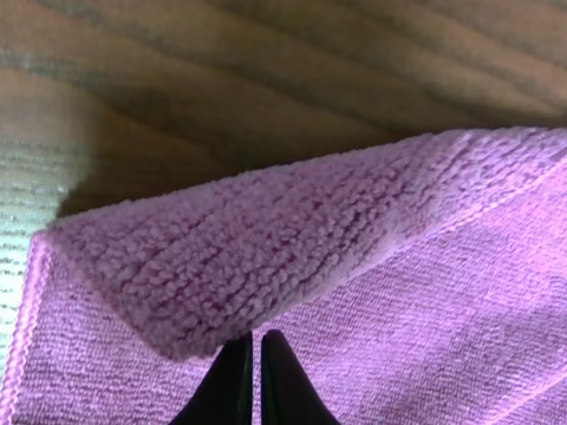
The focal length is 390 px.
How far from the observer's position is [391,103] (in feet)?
0.38

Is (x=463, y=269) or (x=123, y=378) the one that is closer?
(x=123, y=378)

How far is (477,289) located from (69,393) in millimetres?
132

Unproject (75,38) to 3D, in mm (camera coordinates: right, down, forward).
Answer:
(-48, -40, 84)

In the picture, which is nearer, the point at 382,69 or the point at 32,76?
the point at 32,76

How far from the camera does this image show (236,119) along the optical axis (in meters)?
0.10

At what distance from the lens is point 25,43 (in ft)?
0.27

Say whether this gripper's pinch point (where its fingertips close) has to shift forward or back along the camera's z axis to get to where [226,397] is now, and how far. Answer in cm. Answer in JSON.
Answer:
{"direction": "back", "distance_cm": 3.4}

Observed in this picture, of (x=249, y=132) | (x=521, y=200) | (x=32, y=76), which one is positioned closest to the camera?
(x=32, y=76)

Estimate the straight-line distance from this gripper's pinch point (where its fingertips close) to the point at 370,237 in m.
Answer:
0.04

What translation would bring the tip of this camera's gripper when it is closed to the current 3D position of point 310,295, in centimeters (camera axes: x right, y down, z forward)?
(1.5, -1.3, 0.5)

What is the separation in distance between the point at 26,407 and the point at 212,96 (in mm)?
97

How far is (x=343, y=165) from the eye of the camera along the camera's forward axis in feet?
0.35

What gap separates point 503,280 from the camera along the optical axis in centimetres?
13.9

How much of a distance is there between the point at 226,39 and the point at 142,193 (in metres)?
0.04

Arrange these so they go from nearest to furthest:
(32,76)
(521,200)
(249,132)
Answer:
1. (32,76)
2. (249,132)
3. (521,200)

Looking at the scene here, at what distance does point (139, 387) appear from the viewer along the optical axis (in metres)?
0.10

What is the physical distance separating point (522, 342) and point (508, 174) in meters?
0.07

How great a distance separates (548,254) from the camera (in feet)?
0.47

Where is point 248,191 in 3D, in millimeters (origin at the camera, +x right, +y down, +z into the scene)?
(-9, -5, 97)

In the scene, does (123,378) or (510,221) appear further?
(510,221)

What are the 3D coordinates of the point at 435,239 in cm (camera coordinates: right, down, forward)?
(4.7, 0.8, 12.4)

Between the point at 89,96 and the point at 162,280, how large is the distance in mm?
47

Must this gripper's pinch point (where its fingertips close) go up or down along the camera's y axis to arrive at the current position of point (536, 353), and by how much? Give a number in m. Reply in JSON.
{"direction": "down", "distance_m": 0.019}

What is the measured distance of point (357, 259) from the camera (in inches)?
4.05

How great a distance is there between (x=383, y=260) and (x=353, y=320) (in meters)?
0.02

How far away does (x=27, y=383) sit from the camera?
96mm
